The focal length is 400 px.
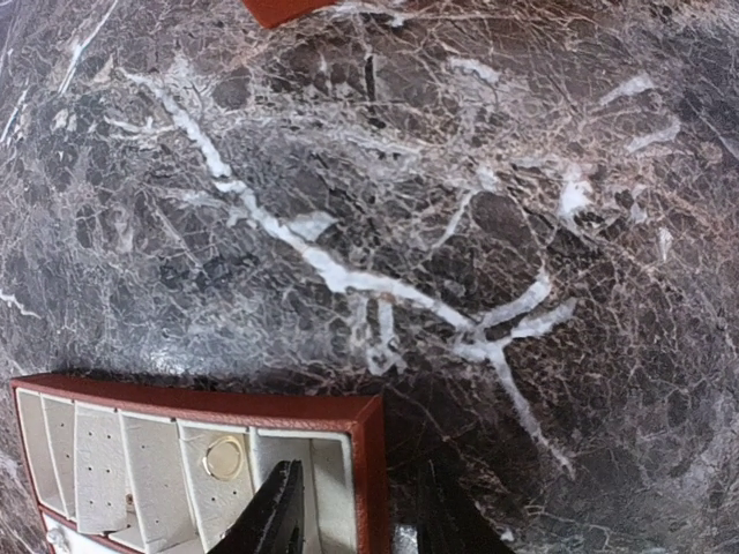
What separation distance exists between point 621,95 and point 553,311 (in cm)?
6.9

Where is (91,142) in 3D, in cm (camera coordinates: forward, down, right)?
(14.1, -6.0, -11.8)

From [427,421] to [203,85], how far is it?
13.5 cm

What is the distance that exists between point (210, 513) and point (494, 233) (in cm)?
11.4

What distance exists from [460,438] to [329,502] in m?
0.041

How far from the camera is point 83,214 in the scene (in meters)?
0.139

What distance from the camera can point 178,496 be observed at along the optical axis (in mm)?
109

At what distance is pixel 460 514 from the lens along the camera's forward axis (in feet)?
0.221

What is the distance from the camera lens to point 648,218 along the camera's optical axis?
0.293 feet

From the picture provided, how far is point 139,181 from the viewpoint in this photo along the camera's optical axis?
13.1cm

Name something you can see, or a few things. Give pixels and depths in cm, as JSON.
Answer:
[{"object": "red-brown tray", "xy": [209, 399], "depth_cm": 10.5}, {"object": "mixed jewelry", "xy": [222, 458], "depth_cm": 10.2}, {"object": "bare dark marble table", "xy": [485, 208], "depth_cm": 10.1}]

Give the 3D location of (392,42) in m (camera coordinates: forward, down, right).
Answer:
(0.110, -0.074, 0.011)

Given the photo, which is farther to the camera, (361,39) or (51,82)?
(51,82)

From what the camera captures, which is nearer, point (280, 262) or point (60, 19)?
point (280, 262)

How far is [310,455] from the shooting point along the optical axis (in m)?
0.103

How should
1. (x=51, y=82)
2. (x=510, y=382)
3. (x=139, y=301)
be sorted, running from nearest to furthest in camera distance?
(x=510, y=382)
(x=139, y=301)
(x=51, y=82)

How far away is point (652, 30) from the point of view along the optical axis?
0.088 meters

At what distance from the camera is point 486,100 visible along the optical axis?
0.335 feet
